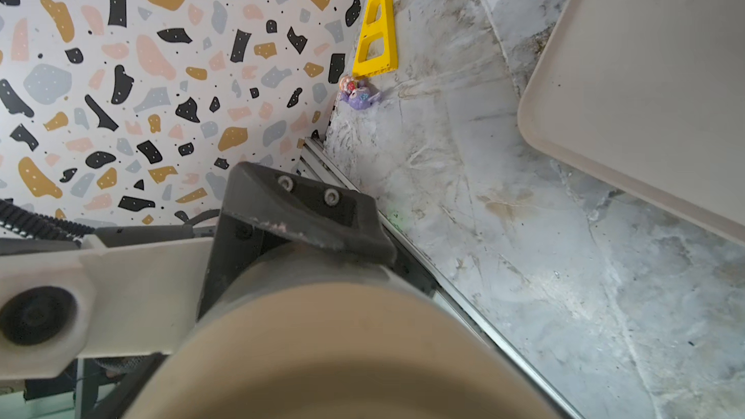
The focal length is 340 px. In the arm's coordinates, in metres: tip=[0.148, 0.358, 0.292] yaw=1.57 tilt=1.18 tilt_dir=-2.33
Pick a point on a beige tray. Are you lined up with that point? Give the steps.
Beige tray: at (673, 97)
Going straight down, the gripper lands at: (686, 309)
Gap right in the picture: about 0.017 m, after correcting for the viewing angle (in raw pixels, the point is left of the landing spot)
Gap up in the picture: about 0.132 m
Picture right, in the arm's axes = (cos(yaw), sin(yaw)) = (cos(1.57), sin(1.57)) = (0.001, 1.000)
Picture up, in the arm's axes = (-sin(yaw), cos(yaw)) = (-1.000, 0.001)
Move = gap right * picture right + gap up * picture up = 0.017 * (0.001, 1.000) + 0.132 * (-1.000, 0.001) = (-0.132, 0.017) m
Goal = tip + move = (0.148, 0.358) + (-0.132, 0.017) = (0.016, 0.375) m
Length of the move = sqrt((-0.132)^2 + 0.017^2) = 0.133 m
Lined up (within 0.02 m)? 0.133 >= 0.02, so no
